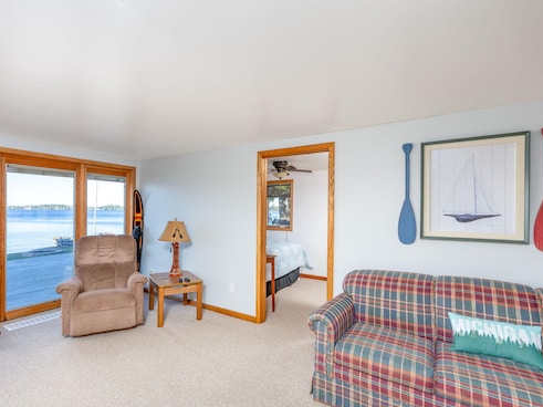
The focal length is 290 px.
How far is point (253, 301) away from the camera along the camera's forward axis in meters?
3.78

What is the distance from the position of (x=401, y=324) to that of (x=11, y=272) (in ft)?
15.0

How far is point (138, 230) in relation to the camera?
192 inches

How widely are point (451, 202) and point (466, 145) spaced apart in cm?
50

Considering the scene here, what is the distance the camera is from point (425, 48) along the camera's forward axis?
5.47 feet

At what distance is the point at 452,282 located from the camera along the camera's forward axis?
96.3 inches

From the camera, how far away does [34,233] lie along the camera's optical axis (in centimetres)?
380

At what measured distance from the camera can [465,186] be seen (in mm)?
2683

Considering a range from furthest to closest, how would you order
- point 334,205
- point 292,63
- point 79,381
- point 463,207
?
point 334,205
point 463,207
point 79,381
point 292,63

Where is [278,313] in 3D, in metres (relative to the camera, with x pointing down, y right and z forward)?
(1.54, 0.08, 4.09)

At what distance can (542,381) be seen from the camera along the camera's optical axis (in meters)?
1.78

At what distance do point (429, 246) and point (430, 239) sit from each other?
6 cm

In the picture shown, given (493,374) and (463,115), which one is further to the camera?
(463,115)

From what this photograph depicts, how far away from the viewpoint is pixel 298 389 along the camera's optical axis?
2.34m

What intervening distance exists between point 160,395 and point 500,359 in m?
2.37

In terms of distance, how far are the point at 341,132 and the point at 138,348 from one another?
3.11 m

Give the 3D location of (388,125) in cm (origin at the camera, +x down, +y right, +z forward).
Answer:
(-77, 114, 302)

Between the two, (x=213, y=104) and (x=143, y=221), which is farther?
(x=143, y=221)

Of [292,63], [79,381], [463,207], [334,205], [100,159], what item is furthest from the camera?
[100,159]

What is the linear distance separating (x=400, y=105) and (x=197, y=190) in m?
2.92

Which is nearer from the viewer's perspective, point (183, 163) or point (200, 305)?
point (200, 305)

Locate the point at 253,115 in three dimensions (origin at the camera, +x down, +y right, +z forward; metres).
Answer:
(-0.82, -0.18, 2.74)

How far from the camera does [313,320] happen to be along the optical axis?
86.9 inches
